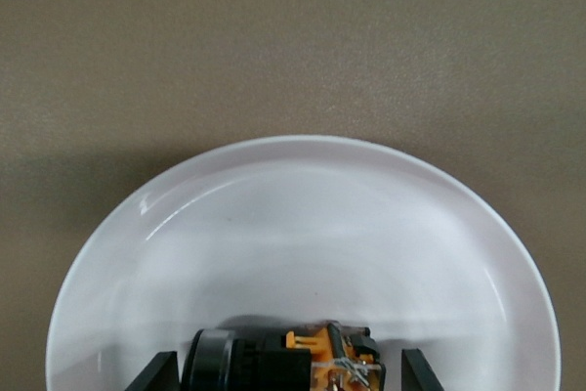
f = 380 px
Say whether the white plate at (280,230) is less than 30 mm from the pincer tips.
No.

